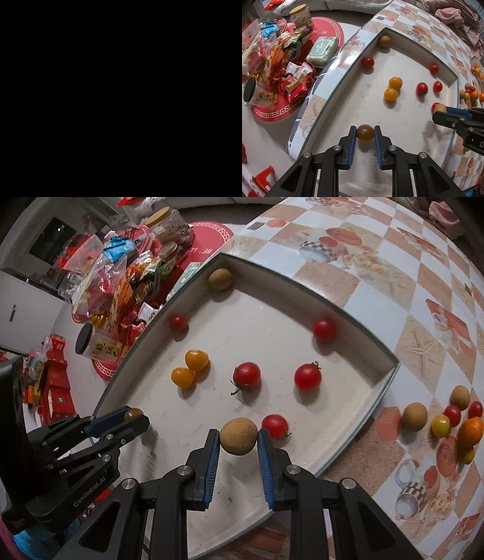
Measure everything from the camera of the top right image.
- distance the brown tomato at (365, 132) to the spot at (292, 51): 448 millimetres
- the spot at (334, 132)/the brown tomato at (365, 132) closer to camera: the brown tomato at (365, 132)
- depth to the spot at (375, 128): 112 millimetres
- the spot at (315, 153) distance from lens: 124 millimetres
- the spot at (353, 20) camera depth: 973 millimetres
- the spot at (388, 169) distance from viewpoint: 63 millimetres
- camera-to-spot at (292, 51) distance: 321 millimetres
